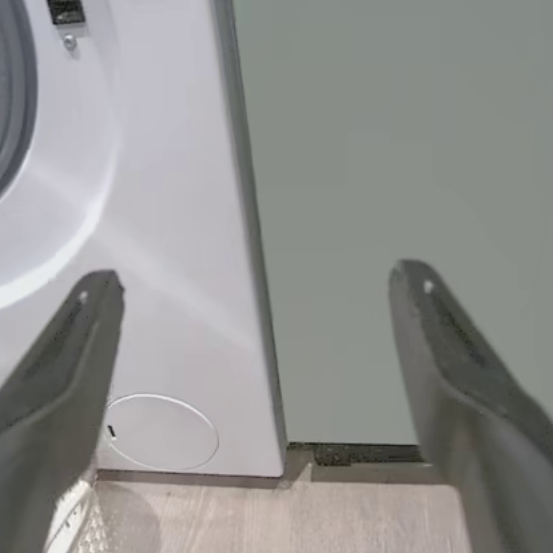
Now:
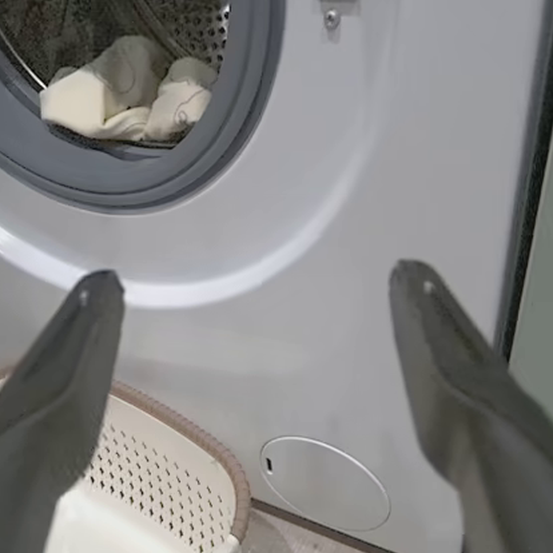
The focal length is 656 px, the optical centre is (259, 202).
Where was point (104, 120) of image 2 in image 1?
out of view
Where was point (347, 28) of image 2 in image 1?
[84, 47]
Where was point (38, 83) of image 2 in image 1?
out of view
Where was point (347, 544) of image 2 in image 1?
[195, 484]
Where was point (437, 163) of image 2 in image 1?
[172, 139]
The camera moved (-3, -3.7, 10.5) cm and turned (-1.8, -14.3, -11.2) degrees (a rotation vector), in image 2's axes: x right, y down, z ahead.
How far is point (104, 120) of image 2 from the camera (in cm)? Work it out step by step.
Match in image 1: out of view, so can't triangulate
Estimated depth ~ 53.7 cm
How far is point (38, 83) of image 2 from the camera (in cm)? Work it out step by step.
Match in image 1: out of view, so can't triangulate
Estimated depth ~ 56.9 cm
